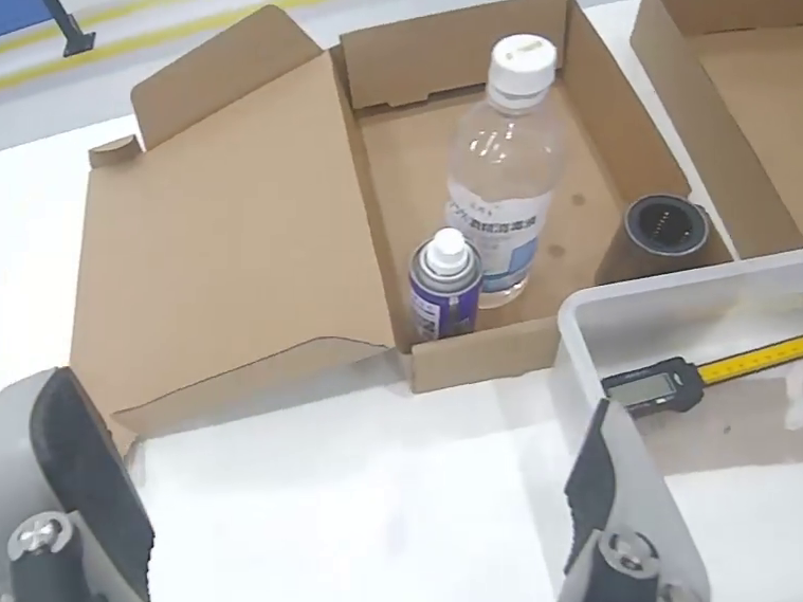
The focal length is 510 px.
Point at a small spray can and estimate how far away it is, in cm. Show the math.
Position in the image: (446, 266)
Endpoints: (409, 284), (480, 284)
Span in pixels = 480 − 409 = 71 px
Real span ≈ 4.1 cm
Distance = focal length × real span ÷ span in pixels = 510 × 4.1 ÷ 71 = 29.5 cm
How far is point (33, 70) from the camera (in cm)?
210.1
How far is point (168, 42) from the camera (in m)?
2.030
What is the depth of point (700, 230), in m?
0.311
